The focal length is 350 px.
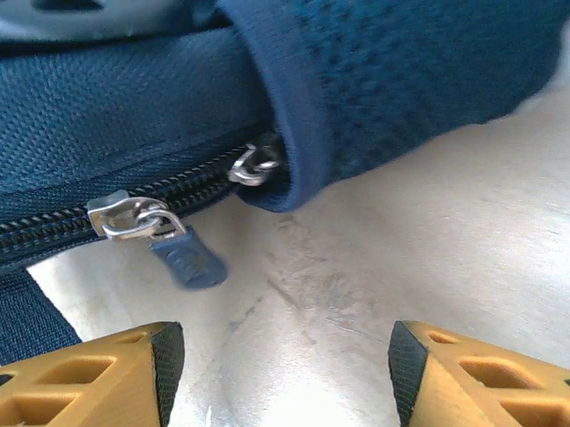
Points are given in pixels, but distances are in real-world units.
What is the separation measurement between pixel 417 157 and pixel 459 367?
5.44 inches

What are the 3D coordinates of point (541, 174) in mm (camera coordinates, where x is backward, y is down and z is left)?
(-156, -17, -115)

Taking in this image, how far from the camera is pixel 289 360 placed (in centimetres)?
16.7

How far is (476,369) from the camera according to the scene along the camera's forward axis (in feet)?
0.235

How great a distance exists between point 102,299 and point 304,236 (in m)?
0.159

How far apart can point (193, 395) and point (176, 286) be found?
67mm

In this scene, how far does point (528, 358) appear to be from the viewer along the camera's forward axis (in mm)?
71

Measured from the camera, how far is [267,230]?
0.210 meters

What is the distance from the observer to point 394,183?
18.6 cm

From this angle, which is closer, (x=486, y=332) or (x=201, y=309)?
(x=486, y=332)

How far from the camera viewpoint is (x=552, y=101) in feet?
0.556

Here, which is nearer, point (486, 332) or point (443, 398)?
point (443, 398)

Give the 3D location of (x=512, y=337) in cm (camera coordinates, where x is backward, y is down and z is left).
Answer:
(-13.2, 4.8, -8.7)

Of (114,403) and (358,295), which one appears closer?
(114,403)

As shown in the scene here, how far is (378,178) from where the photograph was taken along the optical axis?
0.192m

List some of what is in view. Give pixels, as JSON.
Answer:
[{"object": "padded strap", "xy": [401, 80]}]

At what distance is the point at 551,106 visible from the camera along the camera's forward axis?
0.168 meters
